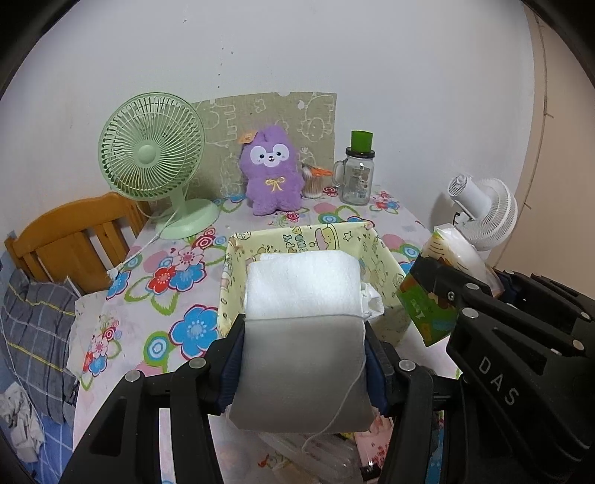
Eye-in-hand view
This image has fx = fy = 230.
The purple plush seen at (x=273, y=171) less wide than 6cm?
Answer: No
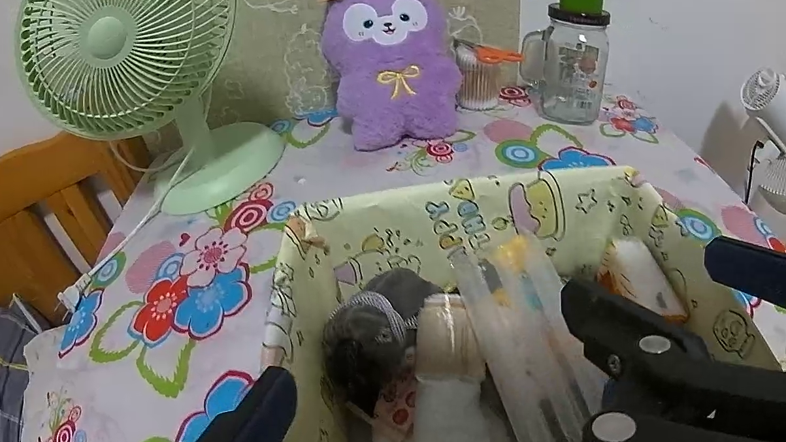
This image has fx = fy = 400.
The beige roll seen at (x=452, y=336) less wide than 5cm?
Answer: Yes
